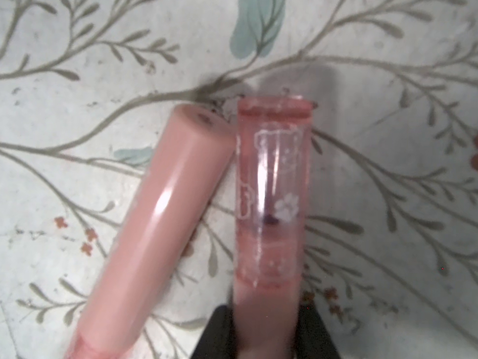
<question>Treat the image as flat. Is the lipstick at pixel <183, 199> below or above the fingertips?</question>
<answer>above</answer>
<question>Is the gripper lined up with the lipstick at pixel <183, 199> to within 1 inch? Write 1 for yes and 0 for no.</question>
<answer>0</answer>
